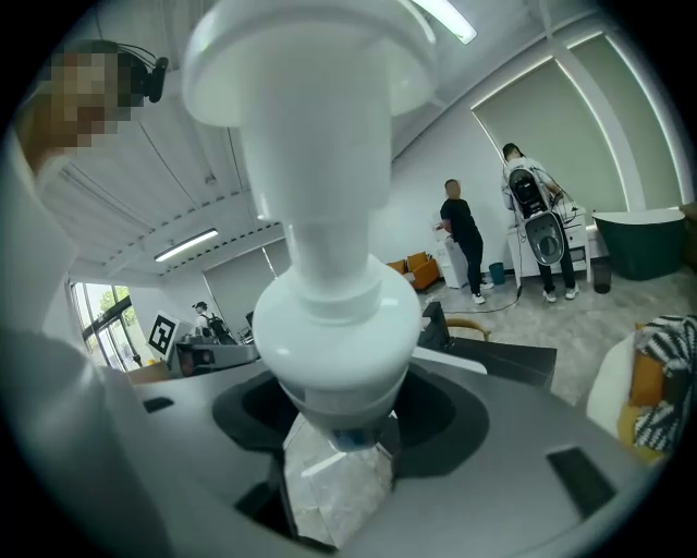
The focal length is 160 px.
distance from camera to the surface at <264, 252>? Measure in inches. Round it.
Looks like 162 in.

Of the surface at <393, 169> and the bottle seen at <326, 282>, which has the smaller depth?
The bottle seen at <326, 282> is nearer.

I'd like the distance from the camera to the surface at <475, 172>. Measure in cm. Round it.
Roughly 182 cm.

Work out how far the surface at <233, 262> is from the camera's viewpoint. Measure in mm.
Approximately 3792 mm.

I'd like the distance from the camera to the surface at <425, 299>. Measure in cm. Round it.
Its depth is about 273 cm.

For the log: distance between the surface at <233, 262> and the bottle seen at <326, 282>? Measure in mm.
roughly 4793 mm

